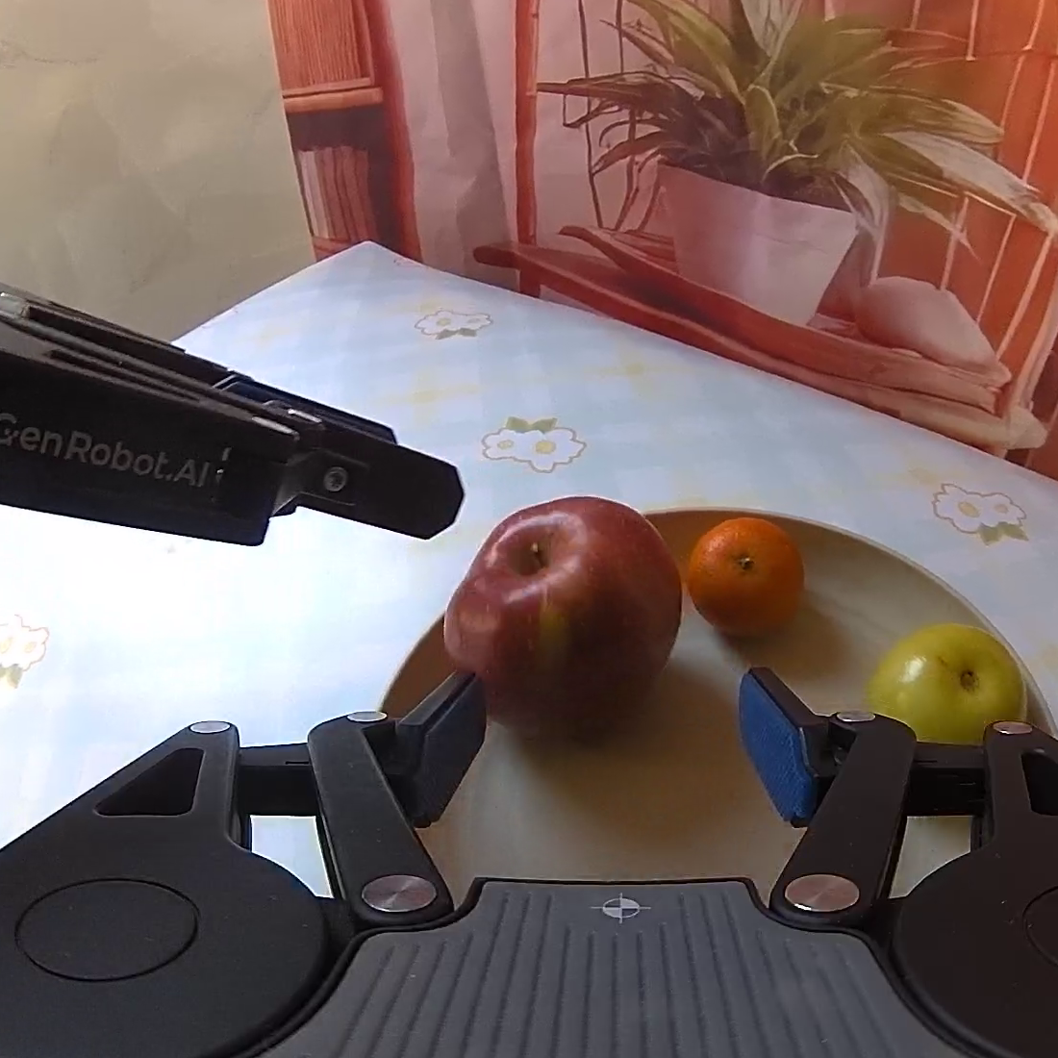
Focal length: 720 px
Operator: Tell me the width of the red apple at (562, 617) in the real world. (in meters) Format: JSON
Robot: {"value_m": 0.060}
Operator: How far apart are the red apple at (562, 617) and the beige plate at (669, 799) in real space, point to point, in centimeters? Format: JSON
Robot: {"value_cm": 6.6}
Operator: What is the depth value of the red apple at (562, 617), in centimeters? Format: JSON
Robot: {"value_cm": 17.8}
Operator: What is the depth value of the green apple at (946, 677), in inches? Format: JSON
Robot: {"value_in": 6.9}
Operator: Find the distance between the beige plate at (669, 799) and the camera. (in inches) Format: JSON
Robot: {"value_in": 7.7}
